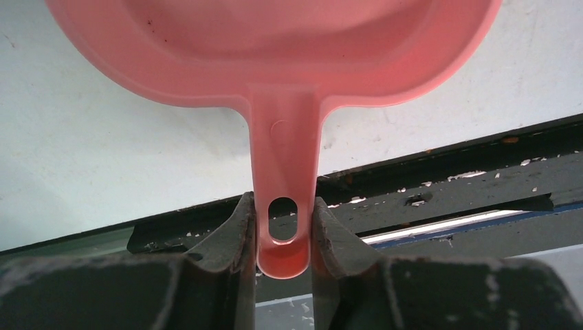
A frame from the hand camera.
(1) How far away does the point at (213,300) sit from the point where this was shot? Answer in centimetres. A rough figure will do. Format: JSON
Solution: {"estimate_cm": 5}
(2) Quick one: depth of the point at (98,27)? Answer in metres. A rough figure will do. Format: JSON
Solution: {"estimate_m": 0.09}
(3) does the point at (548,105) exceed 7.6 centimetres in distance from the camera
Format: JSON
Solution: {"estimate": true}
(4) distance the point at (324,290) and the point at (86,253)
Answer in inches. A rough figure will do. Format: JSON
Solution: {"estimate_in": 9}
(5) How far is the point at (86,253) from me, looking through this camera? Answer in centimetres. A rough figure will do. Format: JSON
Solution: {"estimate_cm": 23}
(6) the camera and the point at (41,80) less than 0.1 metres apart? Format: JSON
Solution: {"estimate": false}
